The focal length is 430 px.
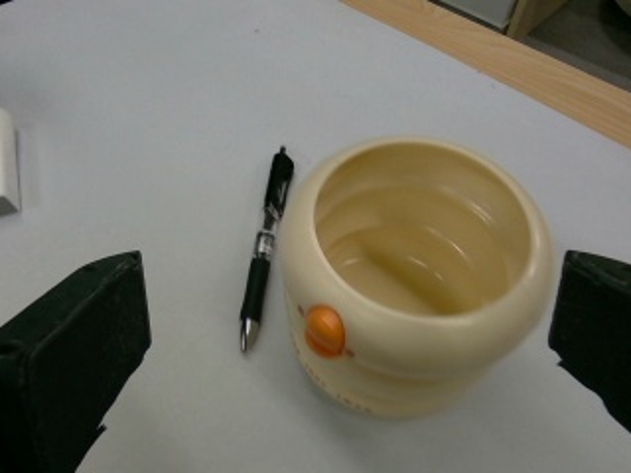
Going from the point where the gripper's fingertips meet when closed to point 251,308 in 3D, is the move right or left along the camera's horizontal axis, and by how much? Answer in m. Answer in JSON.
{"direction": "left", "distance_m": 0.042}

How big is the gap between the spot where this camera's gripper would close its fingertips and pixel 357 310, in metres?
0.031

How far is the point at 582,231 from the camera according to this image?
0.272 meters

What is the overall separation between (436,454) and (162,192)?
0.747ft

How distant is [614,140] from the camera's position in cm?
34.5

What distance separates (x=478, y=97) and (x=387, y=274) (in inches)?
7.32

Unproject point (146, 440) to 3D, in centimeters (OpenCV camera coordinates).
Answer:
(-8.1, 9.9, 20.4)

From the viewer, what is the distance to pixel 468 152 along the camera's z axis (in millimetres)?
176

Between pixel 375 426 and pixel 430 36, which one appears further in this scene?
pixel 430 36

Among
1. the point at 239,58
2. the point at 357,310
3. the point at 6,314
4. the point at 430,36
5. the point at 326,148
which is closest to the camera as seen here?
the point at 357,310

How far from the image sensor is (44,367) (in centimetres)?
6.0

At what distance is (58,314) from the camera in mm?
66

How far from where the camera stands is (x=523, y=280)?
141 millimetres

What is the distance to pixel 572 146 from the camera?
0.312 meters

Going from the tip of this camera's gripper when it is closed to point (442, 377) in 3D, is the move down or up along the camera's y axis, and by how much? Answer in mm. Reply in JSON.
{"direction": "down", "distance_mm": 40}

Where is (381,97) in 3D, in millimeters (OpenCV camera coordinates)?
(53, -111, 344)

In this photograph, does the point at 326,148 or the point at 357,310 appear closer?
the point at 357,310

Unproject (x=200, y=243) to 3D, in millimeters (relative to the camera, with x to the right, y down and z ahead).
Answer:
(-72, 4, 268)

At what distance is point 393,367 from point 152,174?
0.756 ft

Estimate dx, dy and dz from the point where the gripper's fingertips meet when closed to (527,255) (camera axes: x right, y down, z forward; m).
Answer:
(0.067, 0.000, 0.038)

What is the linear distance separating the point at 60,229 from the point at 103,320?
240 millimetres

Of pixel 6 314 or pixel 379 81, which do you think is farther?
pixel 379 81

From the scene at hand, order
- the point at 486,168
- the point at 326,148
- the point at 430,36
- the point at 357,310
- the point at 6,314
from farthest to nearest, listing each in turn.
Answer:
the point at 430,36, the point at 326,148, the point at 6,314, the point at 486,168, the point at 357,310

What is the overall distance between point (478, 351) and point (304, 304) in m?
0.058

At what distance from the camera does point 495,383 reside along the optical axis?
22.0 centimetres

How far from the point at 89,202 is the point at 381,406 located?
229 mm

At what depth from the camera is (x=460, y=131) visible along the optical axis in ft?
1.059
